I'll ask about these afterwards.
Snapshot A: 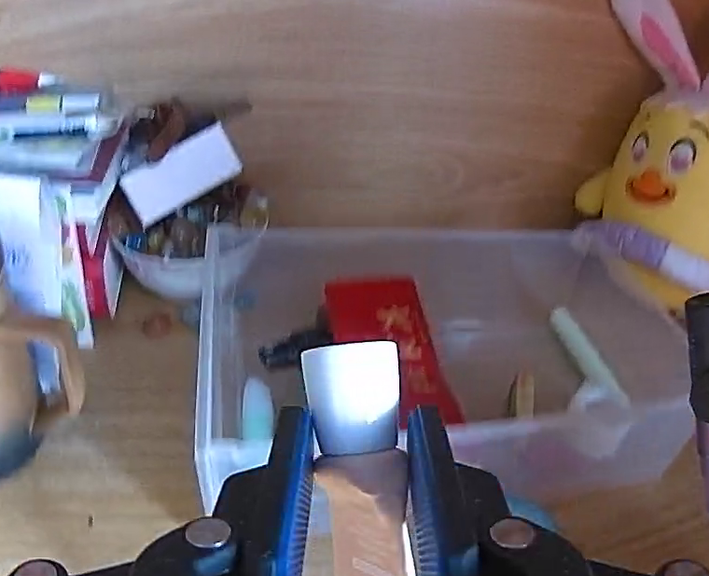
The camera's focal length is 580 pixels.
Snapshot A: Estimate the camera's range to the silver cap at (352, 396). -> 116 millimetres.
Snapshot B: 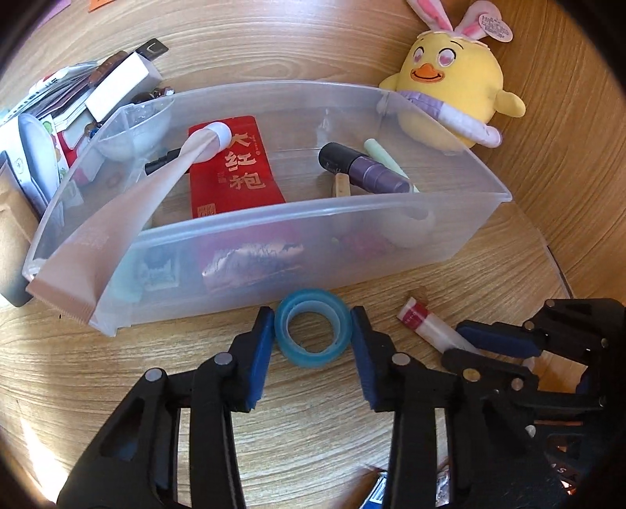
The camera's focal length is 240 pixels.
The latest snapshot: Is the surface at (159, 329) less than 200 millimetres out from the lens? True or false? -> True.
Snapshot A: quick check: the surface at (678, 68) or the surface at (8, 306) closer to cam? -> The surface at (8, 306).
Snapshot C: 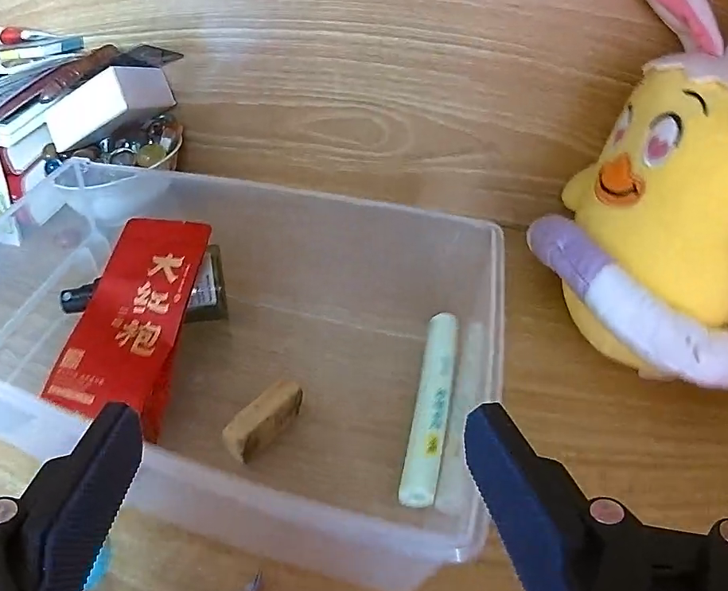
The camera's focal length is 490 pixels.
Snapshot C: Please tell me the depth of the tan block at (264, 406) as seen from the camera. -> 201 millimetres.
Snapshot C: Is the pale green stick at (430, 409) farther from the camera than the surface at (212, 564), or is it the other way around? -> The pale green stick at (430, 409).
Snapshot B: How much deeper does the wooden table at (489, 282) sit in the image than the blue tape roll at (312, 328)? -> 31 millimetres.
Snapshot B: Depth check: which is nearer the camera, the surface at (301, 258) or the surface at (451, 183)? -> The surface at (301, 258).
